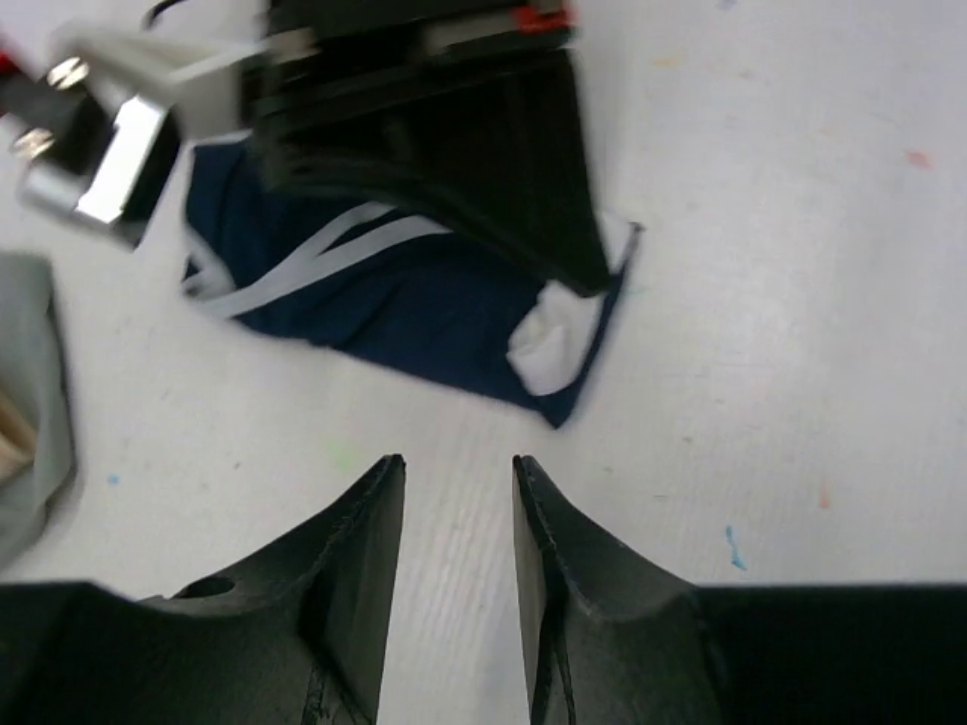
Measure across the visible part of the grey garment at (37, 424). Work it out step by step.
True size ~ 13.3 cm
Endpoints: (37, 257), (37, 536)
Apparent size = 536 - 257 = 279 px
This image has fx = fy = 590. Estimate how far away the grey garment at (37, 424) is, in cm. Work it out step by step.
Distance from the camera = focal length * true size / apparent size = 590 * 13.3 / 279 = 28.1 cm
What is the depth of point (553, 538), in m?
0.092
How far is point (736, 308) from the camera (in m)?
0.225
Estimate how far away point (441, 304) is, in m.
0.238
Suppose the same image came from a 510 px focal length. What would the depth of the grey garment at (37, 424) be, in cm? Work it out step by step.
Distance from the camera = focal length * true size / apparent size = 510 * 13.3 / 279 = 24.3 cm
